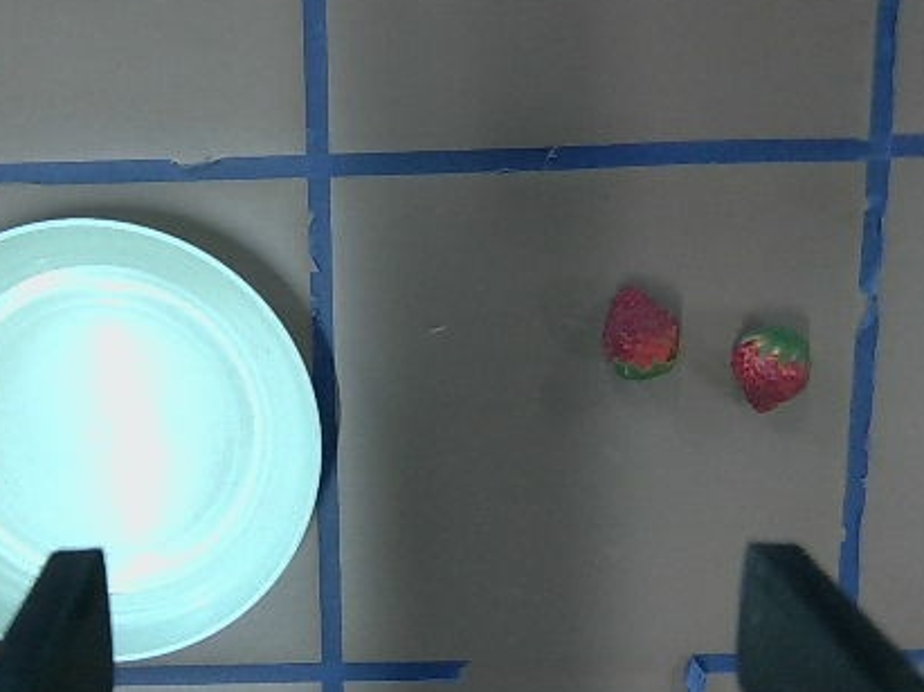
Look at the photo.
<question>How big is the gap between the gripper tips and the plate at pixel [86, 383]? No need to be exact.</question>
<answer>328 mm.</answer>
